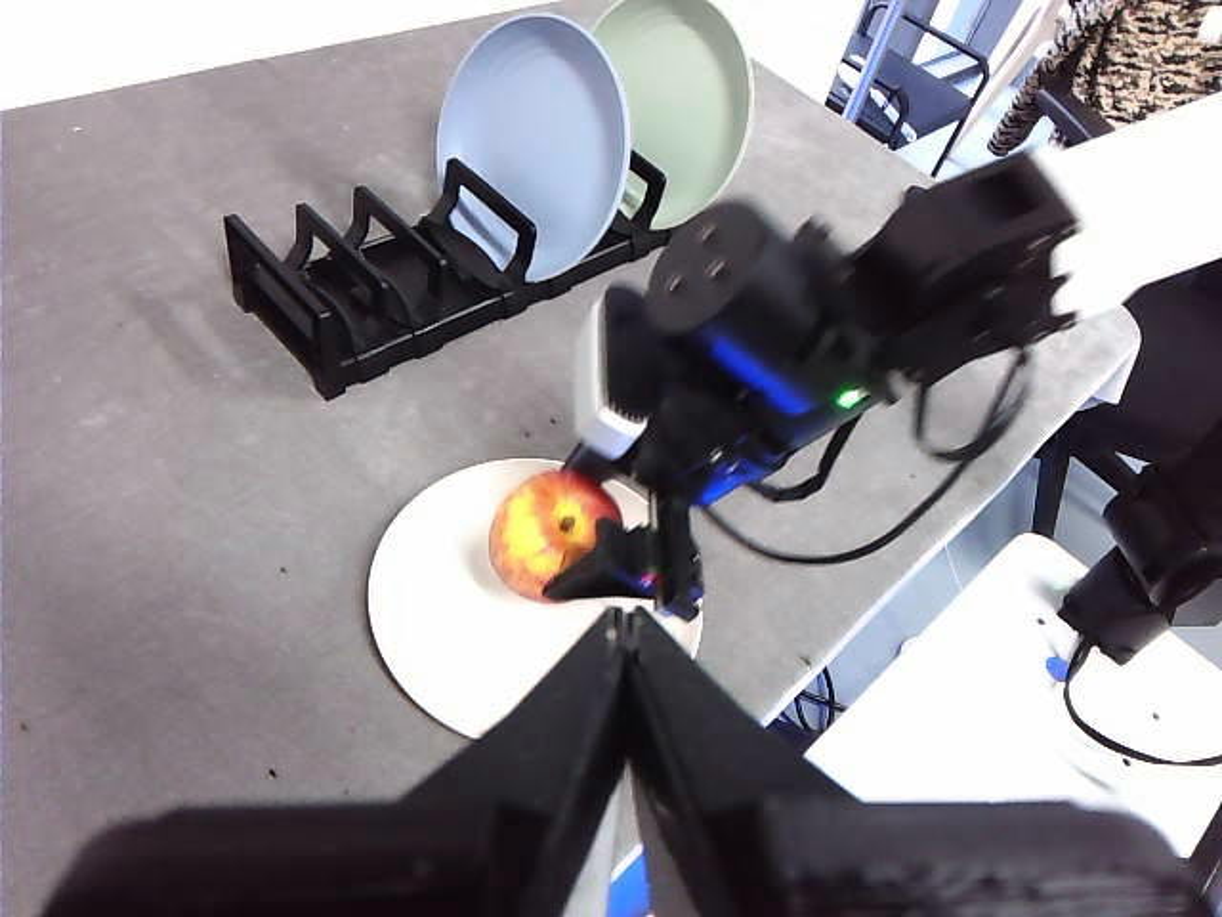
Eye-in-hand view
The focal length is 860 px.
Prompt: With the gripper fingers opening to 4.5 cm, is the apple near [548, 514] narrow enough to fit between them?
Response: No.

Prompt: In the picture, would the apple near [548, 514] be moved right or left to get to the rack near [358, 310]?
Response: Left.

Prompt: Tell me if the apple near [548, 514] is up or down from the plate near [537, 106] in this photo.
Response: Down.

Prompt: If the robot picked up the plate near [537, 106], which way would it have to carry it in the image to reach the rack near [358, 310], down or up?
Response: Down.

